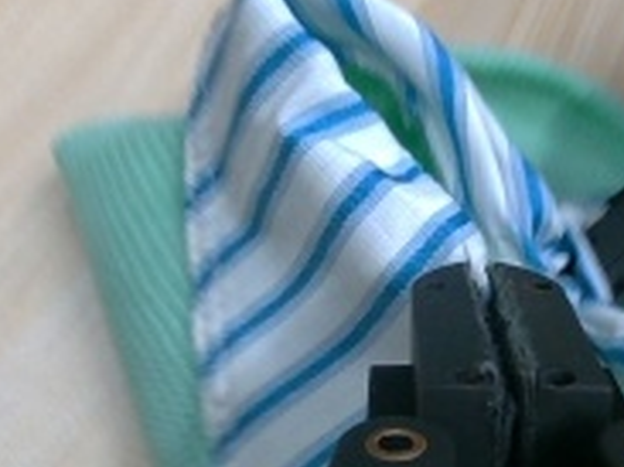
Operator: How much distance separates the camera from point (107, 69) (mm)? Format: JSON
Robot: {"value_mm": 204}
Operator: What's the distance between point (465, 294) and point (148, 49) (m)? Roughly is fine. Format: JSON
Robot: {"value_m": 0.14}
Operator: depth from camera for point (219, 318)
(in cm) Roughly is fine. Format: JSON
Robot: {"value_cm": 16}
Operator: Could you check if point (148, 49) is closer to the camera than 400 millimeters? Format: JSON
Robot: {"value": true}
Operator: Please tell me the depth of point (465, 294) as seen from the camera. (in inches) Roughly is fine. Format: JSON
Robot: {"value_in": 4}
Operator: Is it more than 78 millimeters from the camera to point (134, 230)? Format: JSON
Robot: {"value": true}
